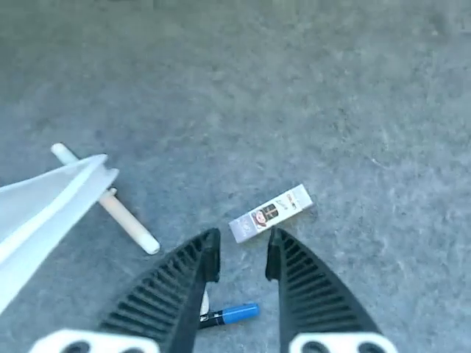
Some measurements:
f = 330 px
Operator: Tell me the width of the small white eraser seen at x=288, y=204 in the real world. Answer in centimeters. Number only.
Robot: 1.7
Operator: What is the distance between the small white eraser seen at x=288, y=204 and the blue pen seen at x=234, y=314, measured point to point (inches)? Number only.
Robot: 3.4
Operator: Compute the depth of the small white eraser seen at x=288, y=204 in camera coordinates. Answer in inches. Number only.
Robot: 9.1
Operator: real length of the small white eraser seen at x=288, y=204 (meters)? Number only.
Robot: 0.060
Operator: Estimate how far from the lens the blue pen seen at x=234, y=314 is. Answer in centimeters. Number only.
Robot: 23.4
